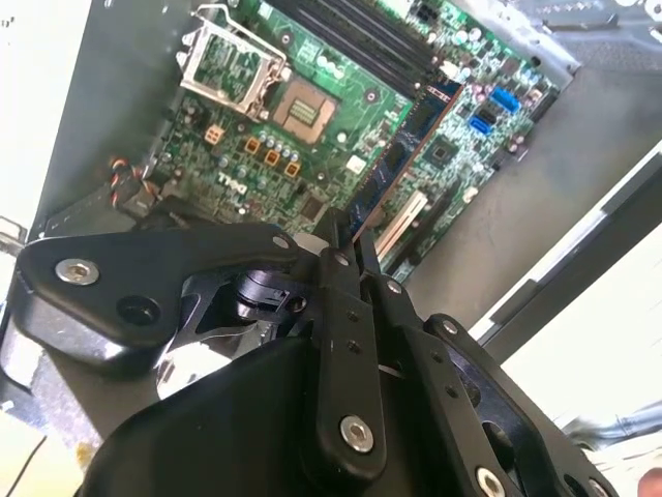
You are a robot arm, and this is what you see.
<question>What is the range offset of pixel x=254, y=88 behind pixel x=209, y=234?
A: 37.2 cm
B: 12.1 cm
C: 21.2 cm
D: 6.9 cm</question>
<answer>C</answer>
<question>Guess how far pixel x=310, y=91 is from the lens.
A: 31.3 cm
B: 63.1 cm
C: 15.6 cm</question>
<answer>A</answer>
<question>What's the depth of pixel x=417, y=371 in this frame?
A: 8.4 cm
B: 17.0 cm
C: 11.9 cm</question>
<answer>A</answer>
